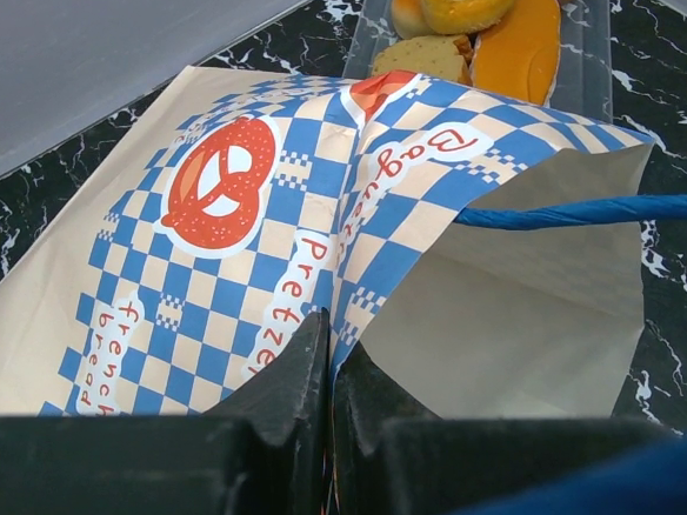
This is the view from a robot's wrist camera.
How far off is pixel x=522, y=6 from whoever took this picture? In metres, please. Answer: about 0.471m
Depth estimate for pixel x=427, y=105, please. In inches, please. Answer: about 5.9in
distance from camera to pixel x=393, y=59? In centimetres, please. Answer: about 47.8cm
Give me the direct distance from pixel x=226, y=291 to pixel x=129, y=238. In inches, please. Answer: about 1.9in
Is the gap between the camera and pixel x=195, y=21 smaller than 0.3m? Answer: nope
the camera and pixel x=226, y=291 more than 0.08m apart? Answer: yep
